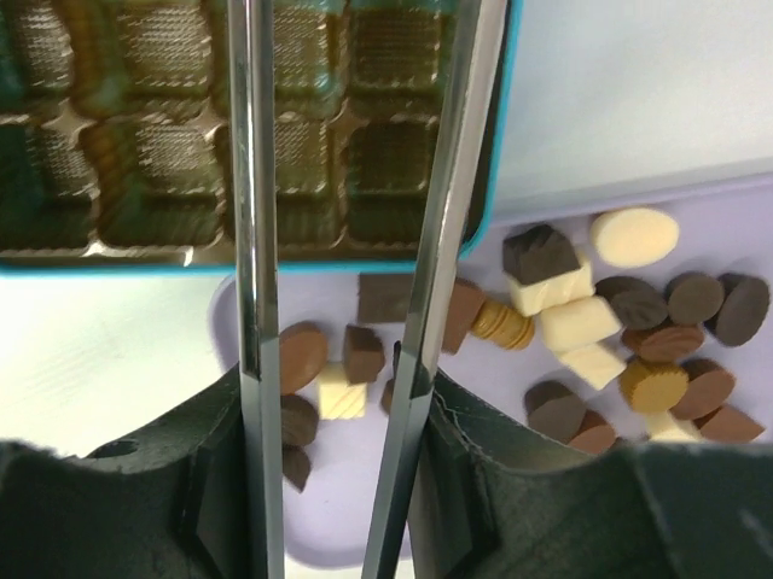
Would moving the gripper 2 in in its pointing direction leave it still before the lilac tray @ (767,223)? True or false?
true
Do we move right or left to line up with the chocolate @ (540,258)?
Compared with the jaws, the chocolate @ (540,258) is off to the right.
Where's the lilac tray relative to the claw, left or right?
The side of the gripper that the lilac tray is on is the right.
